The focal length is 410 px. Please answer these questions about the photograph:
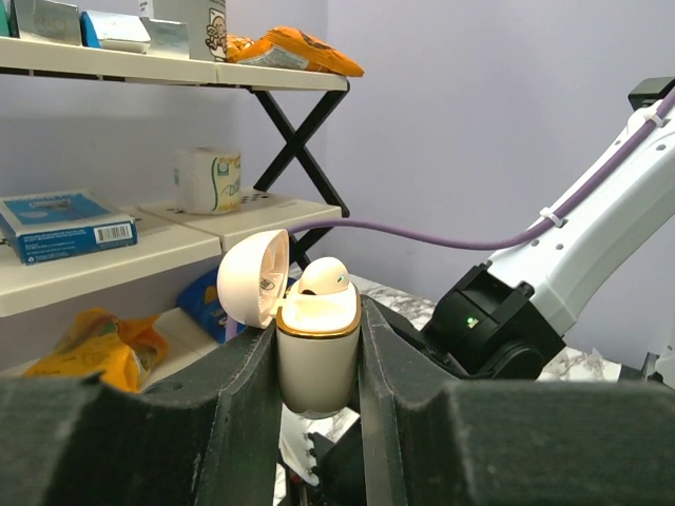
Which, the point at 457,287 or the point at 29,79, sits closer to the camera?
the point at 457,287

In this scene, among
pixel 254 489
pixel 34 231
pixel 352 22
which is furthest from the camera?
pixel 352 22

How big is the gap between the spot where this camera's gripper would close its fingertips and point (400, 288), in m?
0.870

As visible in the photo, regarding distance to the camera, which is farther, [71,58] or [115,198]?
[115,198]

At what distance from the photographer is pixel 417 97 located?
0.855 m

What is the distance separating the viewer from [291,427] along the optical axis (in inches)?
13.44

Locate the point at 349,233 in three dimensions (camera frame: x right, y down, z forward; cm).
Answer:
(2.4, -6.3, 106.5)

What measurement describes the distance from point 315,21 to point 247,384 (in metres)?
1.021

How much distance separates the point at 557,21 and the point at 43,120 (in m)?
0.809

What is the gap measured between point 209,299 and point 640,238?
25.70 inches

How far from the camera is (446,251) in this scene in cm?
90.2

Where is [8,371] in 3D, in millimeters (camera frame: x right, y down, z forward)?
(-468, 161, 577)

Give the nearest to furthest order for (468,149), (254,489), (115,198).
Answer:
(254,489) → (115,198) → (468,149)

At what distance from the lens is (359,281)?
3.222ft

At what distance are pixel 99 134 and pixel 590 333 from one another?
2.979 feet

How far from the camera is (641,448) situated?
0.100 feet

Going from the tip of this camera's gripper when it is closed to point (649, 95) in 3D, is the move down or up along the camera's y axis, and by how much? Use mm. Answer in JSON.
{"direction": "up", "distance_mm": 139}

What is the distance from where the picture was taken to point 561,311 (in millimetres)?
282

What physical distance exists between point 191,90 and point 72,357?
49.0 centimetres

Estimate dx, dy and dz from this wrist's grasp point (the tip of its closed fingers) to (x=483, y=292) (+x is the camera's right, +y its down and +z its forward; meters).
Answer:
(0.111, 0.007, 0.153)

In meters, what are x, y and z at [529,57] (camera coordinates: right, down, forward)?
(0.330, -0.349, 0.712)

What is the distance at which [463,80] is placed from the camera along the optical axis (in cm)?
79.0

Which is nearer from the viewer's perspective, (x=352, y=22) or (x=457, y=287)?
(x=457, y=287)

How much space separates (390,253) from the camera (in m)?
0.999

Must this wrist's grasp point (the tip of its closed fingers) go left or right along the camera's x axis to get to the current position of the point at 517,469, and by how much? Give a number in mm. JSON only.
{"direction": "right", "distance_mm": 19}

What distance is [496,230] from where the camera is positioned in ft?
2.685

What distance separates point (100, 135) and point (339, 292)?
66.0 centimetres
